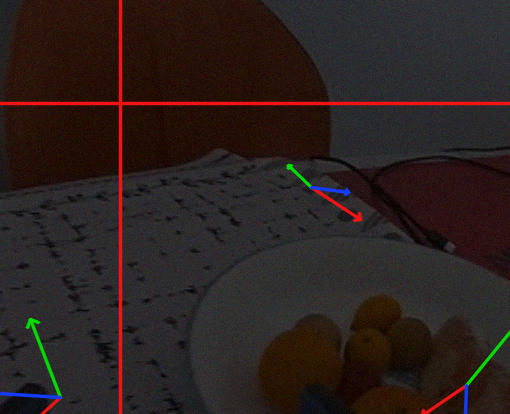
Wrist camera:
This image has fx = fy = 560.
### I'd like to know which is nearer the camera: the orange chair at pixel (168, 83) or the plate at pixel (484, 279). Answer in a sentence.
Of the orange chair at pixel (168, 83) and the plate at pixel (484, 279), the lower depth value goes to the plate.

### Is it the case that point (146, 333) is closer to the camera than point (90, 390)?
no

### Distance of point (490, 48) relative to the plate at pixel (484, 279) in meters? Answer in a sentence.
Going straight from the plate at pixel (484, 279) to point (490, 48) covers 0.671 m.

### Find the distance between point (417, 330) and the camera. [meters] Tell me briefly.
Measured from the camera, point (417, 330) is 0.271 m away.

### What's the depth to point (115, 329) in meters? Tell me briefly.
Point (115, 329) appears at a camera distance of 0.281 m.

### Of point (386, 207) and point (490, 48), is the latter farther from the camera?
yes

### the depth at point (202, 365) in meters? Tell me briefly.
The depth at point (202, 365) is 0.219 m.

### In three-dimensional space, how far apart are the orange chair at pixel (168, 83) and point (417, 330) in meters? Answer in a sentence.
The 3D distance between the orange chair at pixel (168, 83) and point (417, 330) comes to 0.561 m.

